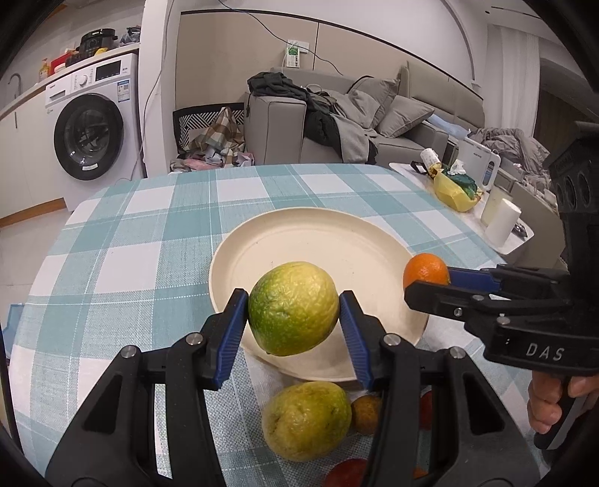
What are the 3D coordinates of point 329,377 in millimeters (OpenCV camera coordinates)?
(25, 97, 133)

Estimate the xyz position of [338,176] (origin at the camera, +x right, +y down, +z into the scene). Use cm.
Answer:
(8.8, -11.0, 43.0)

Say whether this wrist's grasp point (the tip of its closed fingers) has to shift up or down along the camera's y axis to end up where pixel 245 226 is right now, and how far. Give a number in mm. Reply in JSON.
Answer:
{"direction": "up", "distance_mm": 43}

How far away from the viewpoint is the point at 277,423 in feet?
0.274

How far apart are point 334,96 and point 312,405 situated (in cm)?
146.9

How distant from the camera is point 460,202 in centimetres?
56.2

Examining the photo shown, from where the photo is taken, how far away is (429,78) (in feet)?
5.157

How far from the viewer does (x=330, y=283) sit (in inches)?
4.42

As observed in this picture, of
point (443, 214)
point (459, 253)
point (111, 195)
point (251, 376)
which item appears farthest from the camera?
point (443, 214)

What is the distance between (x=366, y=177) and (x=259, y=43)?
148.0cm

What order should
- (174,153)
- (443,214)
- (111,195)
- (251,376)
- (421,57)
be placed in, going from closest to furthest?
1. (251,376)
2. (111,195)
3. (443,214)
4. (174,153)
5. (421,57)

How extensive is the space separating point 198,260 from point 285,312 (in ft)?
0.507

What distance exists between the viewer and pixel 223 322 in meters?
0.089

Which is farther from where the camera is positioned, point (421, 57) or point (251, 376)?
point (421, 57)

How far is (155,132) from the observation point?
3.119 feet

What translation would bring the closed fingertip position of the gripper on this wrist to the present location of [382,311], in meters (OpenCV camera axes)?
(0.081, 0.036, 0.058)

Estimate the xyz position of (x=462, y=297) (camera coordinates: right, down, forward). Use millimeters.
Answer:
(93, 35, 98)

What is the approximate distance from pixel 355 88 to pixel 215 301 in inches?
66.46

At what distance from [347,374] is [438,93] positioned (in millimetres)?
2624

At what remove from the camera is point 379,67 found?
4.966ft

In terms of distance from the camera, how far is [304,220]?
0.267m

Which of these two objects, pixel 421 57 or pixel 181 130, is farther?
pixel 421 57

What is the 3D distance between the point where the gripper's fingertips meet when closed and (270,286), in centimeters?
2.9

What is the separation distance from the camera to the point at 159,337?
147 mm

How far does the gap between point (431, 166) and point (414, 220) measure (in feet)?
1.816

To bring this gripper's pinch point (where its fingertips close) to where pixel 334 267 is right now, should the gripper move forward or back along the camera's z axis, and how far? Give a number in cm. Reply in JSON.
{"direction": "forward", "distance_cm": 9.7}

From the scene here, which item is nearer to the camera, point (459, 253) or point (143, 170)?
point (459, 253)
